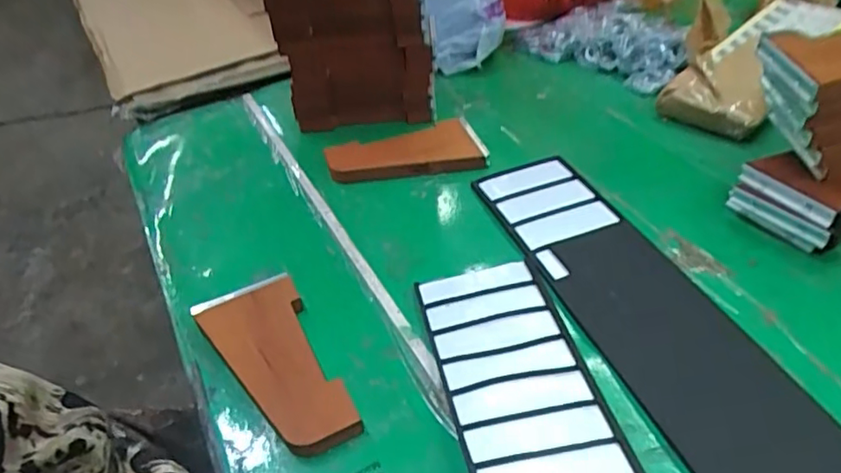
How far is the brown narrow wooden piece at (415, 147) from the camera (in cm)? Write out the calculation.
Endpoints: (325, 160), (482, 143)
True size: about 16.0 cm
Apparent size = sqrt((482 - 325)^2 + (160 - 143)^2) = 158 px
Focal length: about 590 px
Depth = focal length * true size / apparent size = 590 * 16.0 / 158 = 59.7 cm
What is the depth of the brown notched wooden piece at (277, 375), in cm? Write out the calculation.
Endpoints: (237, 289), (320, 453)
True size: about 13.1 cm
Apparent size = sqrt((320 - 237)^2 + (453 - 289)^2) = 184 px
Depth = focal length * true size / apparent size = 590 * 13.1 / 184 = 42.0 cm
